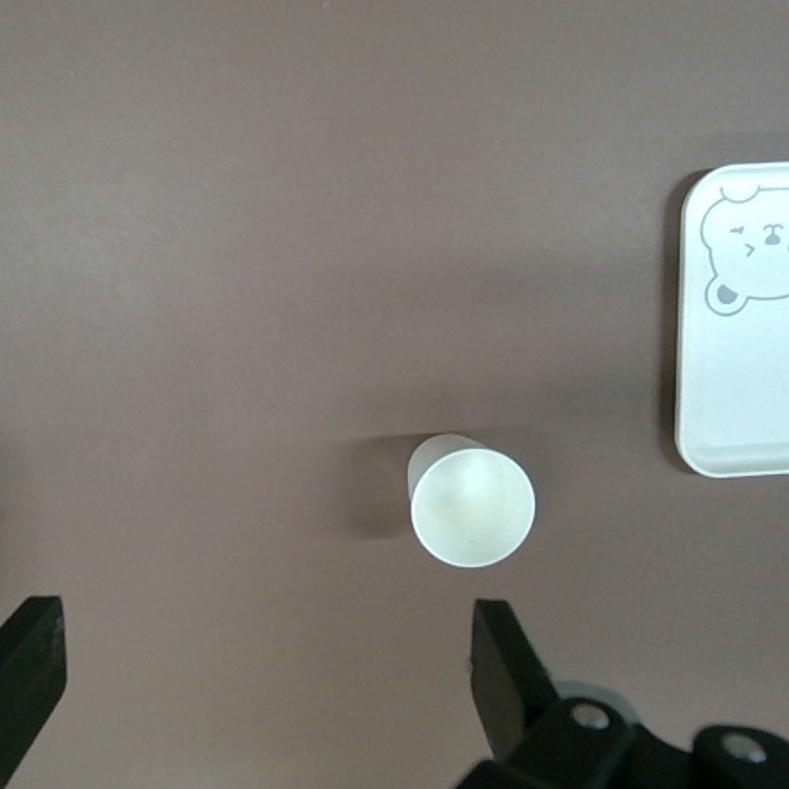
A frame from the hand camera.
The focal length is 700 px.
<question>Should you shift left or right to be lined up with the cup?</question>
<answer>To center on the cup, the arm must translate right.</answer>
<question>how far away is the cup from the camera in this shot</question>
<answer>The camera is separated from the cup by 44.1 cm.</answer>
